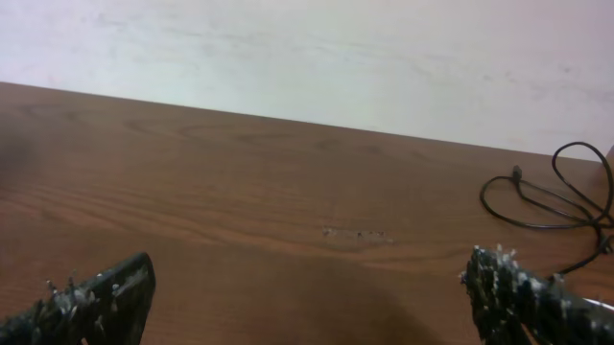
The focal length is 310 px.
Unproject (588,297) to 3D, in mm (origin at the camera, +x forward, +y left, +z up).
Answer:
(316, -291, -129)

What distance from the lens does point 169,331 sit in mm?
245

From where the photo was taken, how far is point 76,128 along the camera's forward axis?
0.503 meters

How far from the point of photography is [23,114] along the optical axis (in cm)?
52.6

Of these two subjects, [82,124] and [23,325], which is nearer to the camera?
[23,325]

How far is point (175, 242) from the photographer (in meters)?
0.322

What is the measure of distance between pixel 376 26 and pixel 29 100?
0.646 metres

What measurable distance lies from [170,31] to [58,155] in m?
0.279

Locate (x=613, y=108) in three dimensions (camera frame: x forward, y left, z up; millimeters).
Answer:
(554, -555, 112)

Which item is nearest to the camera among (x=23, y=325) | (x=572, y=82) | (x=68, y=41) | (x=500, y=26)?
(x=23, y=325)

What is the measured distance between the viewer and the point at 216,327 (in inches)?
9.87

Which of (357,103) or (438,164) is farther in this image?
(357,103)

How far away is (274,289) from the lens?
0.941ft

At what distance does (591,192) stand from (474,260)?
0.583m

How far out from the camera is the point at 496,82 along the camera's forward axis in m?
0.550

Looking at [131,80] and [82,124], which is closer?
[82,124]

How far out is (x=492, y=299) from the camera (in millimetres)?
81

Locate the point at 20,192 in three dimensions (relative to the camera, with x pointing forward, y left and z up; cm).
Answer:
(36.1, 33.2, -2.5)

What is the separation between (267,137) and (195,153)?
129 mm

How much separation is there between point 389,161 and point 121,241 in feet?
1.300

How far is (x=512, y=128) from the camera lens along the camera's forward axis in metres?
0.589

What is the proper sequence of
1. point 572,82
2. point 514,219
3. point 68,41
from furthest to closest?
point 68,41, point 572,82, point 514,219

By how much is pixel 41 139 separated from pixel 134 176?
188 millimetres
